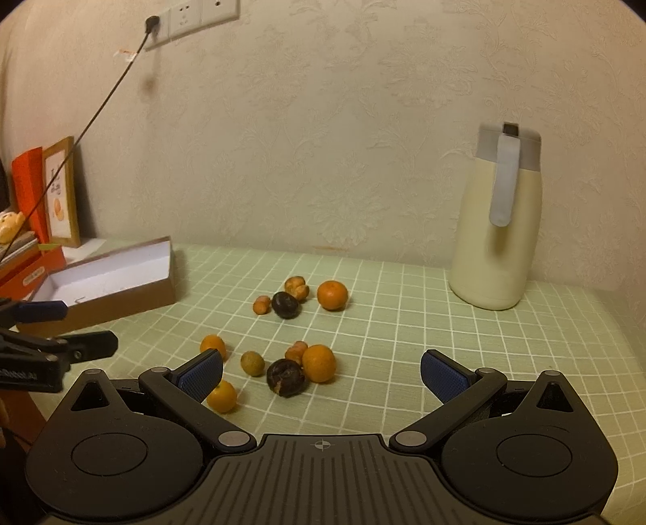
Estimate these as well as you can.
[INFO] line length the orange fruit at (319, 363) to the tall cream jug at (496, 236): 0.286 m
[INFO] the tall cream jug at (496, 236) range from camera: 0.356 m
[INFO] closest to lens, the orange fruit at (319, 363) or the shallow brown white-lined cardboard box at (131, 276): The orange fruit
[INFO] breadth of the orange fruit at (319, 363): 0.035 m
